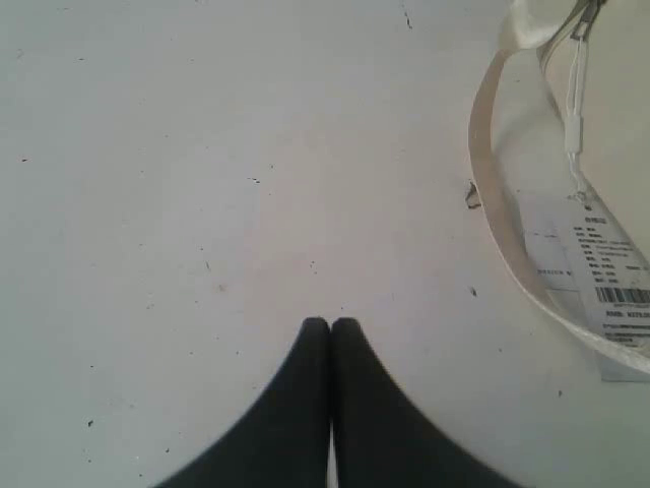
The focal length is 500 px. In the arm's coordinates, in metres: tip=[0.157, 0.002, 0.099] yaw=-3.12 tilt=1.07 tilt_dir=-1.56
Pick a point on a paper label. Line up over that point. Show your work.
Paper label: pixel (599, 276)
Going straight down, the gripper lands at: (323, 480)
Offset right in the image ≈ 0.142 m
Offset up in the image ≈ 0.096 m
Image right, in the arm's axes = (cos(yaw), sin(yaw)) = (cos(-3.12), sin(-3.12)) = (-1.000, -0.022)
Image up, in the arm's axes = (-sin(yaw), cos(yaw)) = (0.022, -1.000)
Move = offset right × image right + offset up × image up = 0.142 × (-1.000, -0.022) + 0.096 × (0.022, -1.000) = (-0.140, -0.099) m
Goal = tip + move = (0.157, 0.002) + (-0.140, -0.099) = (0.017, -0.097) m
Length of the move = √((-0.140)² + (-0.099)²) = 0.171 m
Lined up before the move (within 0.02 m)? 0.171 ≥ 0.02, so no
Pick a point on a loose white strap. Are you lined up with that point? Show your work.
Loose white strap: pixel (488, 203)
Going straight down, the gripper lands at: (323, 480)
Offset right in the image ≈ 0.094 m
Offset up in the image ≈ 0.144 m
Image right, in the arm's axes = (cos(yaw), sin(yaw)) = (cos(-3.12), sin(-3.12)) = (-1.000, -0.022)
Image up, in the arm's axes = (-sin(yaw), cos(yaw)) = (0.022, -1.000)
Move = offset right × image right + offset up × image up = 0.094 × (-1.000, -0.022) + 0.144 × (0.022, -1.000) = (-0.091, -0.146) m
Goal = tip + move = (0.157, 0.002) + (-0.091, -0.146) = (0.066, -0.144) m
Length of the move = √((-0.091)² + (-0.146)²) = 0.172 m
Lined up (within 0.02 m)? 0.172 ≥ 0.02, so no
